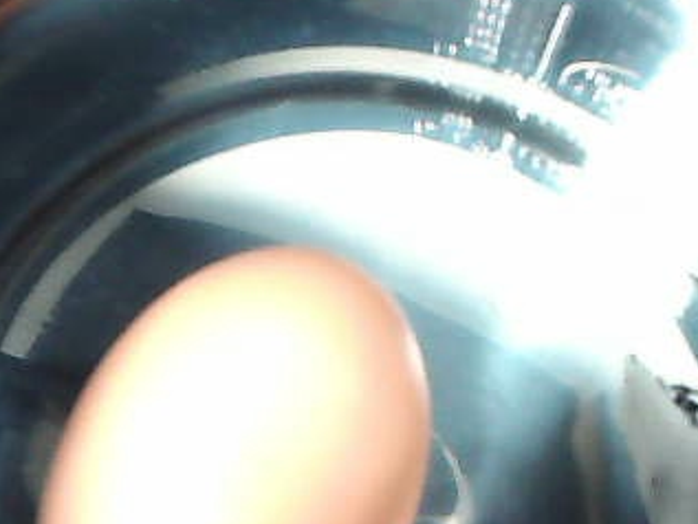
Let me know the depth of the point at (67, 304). 0.162 meters
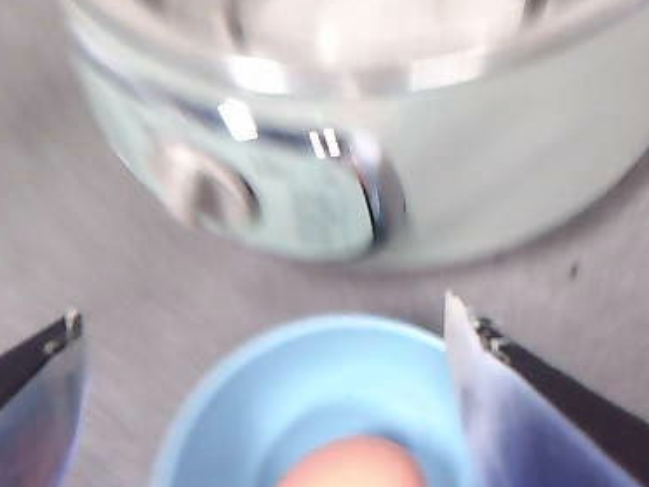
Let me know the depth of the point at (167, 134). 0.243 meters
